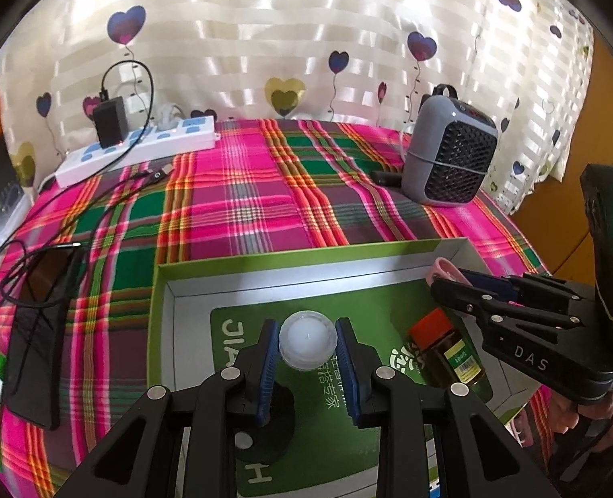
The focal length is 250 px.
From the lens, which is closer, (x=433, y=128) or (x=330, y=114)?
(x=433, y=128)

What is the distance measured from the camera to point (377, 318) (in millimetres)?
160

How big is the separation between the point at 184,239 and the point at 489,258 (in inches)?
12.25

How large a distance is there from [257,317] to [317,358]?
5.8 centimetres

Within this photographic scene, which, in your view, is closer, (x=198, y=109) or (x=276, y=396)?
(x=276, y=396)

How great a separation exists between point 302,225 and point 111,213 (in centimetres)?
19.6

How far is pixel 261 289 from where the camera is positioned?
0.533 feet

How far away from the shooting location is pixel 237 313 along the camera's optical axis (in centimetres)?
14.8

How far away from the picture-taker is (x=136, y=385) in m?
0.105

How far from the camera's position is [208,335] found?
0.445ft

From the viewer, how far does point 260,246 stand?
0.625 ft

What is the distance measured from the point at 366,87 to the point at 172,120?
337mm

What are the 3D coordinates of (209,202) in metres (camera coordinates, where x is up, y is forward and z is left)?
(0.044, 0.216, 0.090)

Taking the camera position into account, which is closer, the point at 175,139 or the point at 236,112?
the point at 175,139

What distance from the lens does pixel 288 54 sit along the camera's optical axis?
0.304 metres

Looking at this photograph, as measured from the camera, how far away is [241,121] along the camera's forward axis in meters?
0.371

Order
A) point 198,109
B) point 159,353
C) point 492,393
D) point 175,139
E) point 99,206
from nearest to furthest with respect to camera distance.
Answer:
point 159,353 < point 492,393 < point 99,206 < point 175,139 < point 198,109

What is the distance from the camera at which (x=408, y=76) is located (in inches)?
14.92

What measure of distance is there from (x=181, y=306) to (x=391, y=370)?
13.1cm

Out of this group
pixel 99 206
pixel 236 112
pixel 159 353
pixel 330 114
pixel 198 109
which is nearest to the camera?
pixel 159 353

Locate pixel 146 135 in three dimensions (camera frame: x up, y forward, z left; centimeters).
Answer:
(15.9, 26.3, 21.8)

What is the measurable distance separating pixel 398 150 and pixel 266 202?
278mm

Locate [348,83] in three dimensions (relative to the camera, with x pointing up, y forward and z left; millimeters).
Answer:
(298, 370, -75)
